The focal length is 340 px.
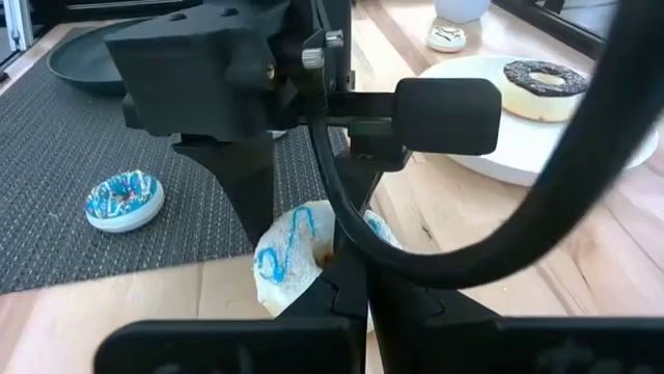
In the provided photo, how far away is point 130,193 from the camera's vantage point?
228mm

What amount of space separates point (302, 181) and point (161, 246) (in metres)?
0.106

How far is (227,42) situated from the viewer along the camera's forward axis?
4.16 inches

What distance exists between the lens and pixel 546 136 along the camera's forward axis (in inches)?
11.36

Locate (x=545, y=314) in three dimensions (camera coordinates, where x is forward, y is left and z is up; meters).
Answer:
(0.182, -0.114, -0.067)

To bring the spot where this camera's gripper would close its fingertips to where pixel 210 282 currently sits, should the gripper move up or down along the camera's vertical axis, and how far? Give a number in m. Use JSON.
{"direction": "down", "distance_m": 0.035}

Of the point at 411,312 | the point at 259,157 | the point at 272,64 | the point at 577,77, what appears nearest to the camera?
the point at 411,312

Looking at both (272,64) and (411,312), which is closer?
(411,312)

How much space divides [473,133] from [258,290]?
4.91 inches

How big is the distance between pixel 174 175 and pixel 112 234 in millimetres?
63

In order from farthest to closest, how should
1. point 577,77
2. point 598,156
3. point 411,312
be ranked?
point 577,77 > point 411,312 > point 598,156

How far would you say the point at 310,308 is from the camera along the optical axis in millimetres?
63

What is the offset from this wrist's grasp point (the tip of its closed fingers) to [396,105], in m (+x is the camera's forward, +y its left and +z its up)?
(0.030, -0.015, 0.053)

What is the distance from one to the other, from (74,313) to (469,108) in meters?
0.226

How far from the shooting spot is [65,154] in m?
0.290

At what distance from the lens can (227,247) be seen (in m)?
0.217

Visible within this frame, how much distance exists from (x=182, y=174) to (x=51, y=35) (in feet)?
1.391

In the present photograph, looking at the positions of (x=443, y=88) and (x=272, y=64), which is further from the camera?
(x=443, y=88)

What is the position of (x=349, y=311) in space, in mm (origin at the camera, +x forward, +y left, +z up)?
(61, -3, -22)

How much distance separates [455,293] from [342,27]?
5.22 inches

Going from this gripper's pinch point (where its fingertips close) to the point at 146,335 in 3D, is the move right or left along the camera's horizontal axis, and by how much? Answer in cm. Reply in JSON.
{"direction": "left", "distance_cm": 3.1}

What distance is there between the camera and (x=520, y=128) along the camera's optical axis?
11.72 inches

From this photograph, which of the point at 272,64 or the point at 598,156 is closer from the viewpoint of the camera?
the point at 598,156

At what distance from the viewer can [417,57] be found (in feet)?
1.377

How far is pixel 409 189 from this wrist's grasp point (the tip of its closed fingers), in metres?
0.151

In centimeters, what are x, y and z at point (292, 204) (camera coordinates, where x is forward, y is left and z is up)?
(24.3, 2.9, -1.0)

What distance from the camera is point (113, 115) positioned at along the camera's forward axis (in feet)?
1.093
